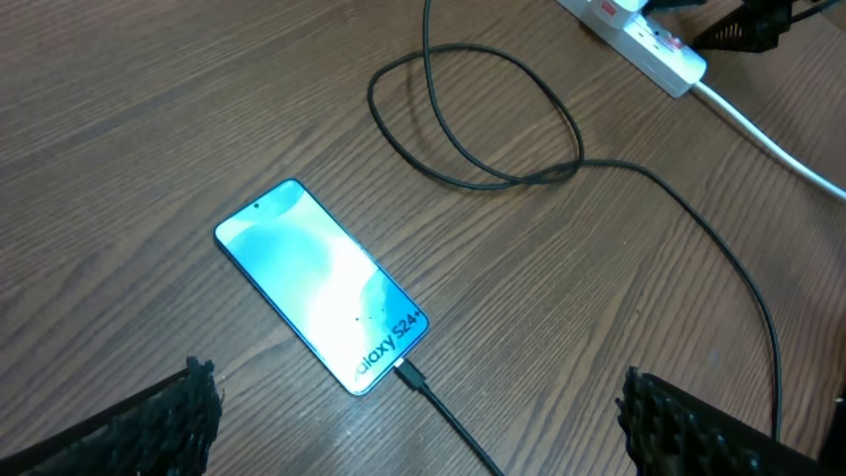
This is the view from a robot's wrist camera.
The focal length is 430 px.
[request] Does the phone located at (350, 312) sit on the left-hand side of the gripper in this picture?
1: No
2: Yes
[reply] 2
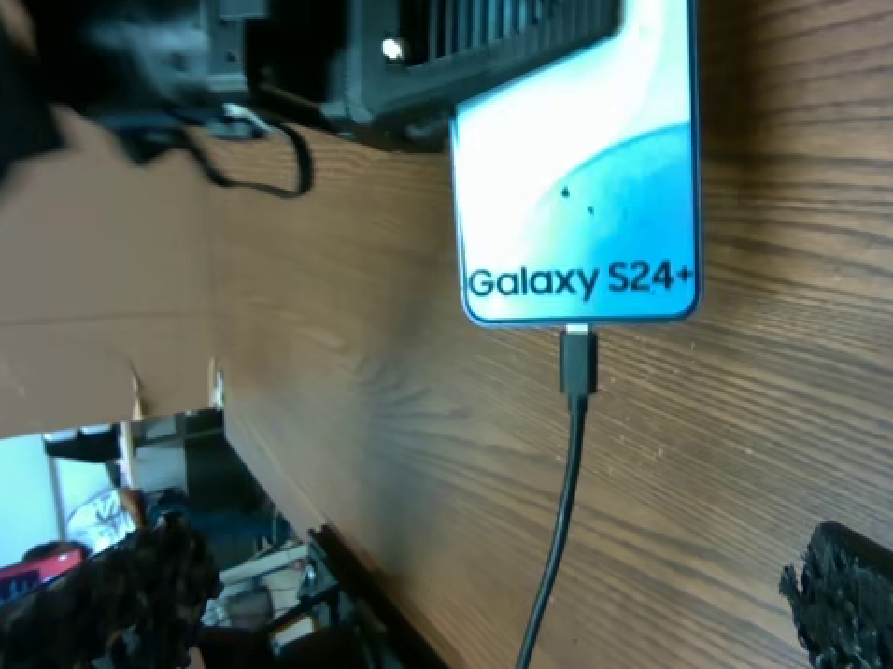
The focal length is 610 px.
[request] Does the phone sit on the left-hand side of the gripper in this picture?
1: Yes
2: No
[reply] 2
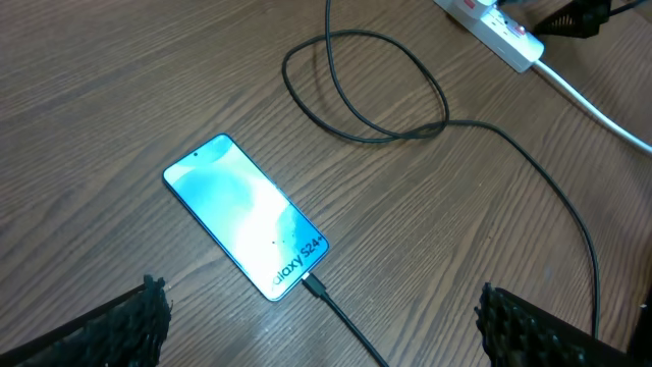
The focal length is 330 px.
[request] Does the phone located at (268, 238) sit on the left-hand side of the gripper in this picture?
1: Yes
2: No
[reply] 1
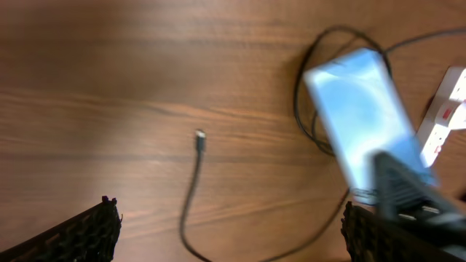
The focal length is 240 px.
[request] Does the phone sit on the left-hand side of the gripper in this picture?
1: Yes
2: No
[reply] 2
